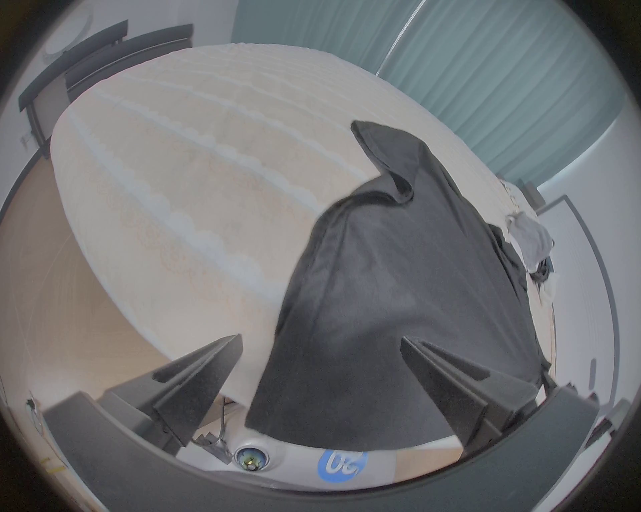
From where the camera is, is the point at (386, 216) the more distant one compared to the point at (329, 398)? yes
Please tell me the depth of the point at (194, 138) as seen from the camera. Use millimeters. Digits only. 125
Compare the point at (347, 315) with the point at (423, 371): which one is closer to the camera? point at (423, 371)
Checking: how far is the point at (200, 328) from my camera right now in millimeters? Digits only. 82
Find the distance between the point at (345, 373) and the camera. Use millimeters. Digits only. 94
